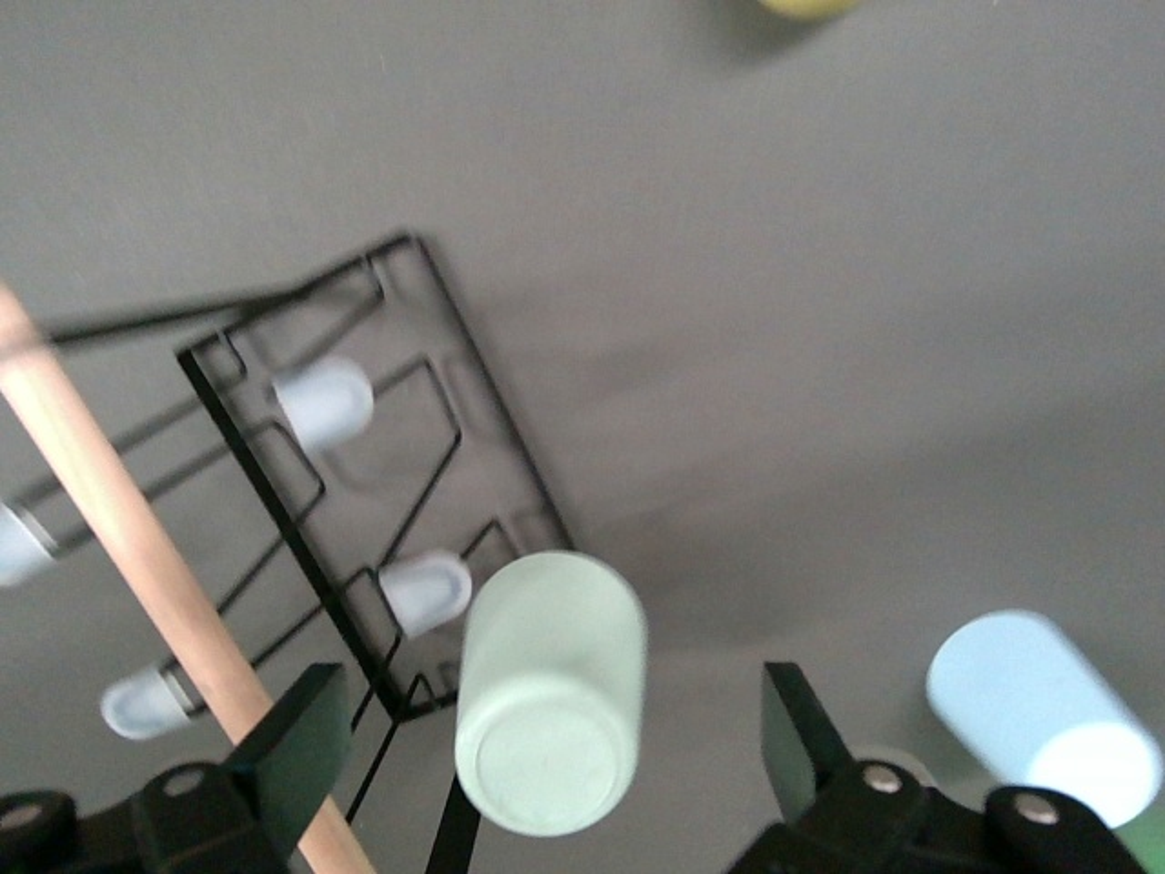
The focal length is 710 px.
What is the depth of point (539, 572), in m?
0.29
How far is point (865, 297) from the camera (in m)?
0.34
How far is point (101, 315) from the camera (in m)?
0.34
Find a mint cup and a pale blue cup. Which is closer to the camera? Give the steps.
Mint cup: at (550, 696), depth ≈ 22.2 cm
Pale blue cup: at (1038, 712), depth ≈ 32.0 cm
Comparison: 22.2 < 32.0
Closer to the camera: mint cup
